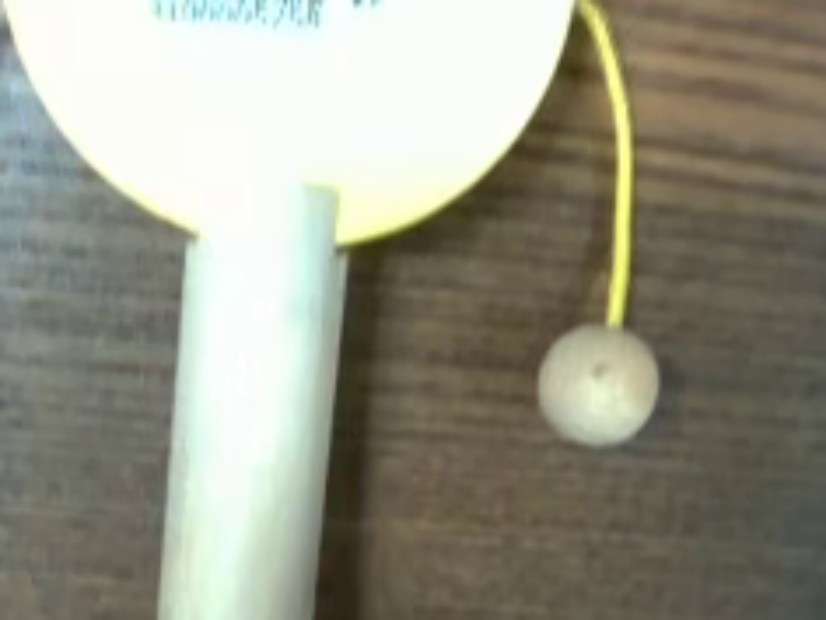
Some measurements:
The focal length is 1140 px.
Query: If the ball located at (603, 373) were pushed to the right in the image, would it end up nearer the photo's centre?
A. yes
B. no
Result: B
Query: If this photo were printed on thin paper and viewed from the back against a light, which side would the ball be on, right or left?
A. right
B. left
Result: B
